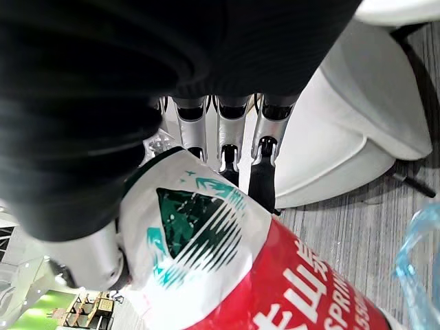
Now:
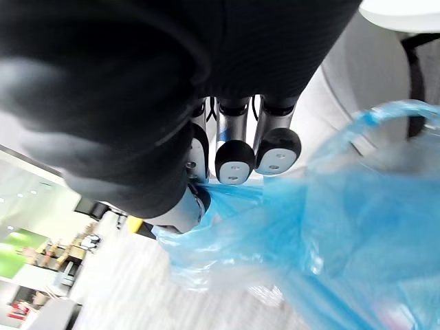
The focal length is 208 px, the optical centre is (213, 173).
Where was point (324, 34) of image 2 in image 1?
on the gripper
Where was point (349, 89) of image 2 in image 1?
[356, 88]
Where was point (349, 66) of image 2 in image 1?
[350, 67]
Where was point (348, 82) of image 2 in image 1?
[354, 82]
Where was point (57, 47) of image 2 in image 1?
on the gripper
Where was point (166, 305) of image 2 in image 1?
out of view
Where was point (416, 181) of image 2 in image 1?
out of view
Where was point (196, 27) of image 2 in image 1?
on the gripper
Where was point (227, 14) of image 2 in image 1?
on the gripper
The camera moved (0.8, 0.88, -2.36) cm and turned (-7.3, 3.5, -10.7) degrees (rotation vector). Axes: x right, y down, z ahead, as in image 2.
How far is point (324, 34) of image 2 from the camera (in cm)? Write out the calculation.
Match in image 1: it moves with the camera, so can't triangulate
Estimated depth ≈ 5.7 cm
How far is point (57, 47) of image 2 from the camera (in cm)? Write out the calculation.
Match in image 1: it moves with the camera, so can't triangulate
Estimated depth ≈ 3.7 cm
